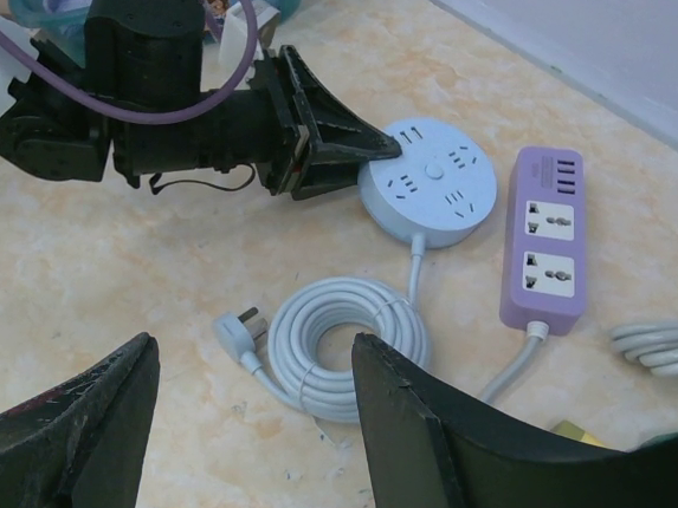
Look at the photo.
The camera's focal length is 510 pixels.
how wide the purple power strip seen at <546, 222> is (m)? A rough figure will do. 0.05
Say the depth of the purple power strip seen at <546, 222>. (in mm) 385
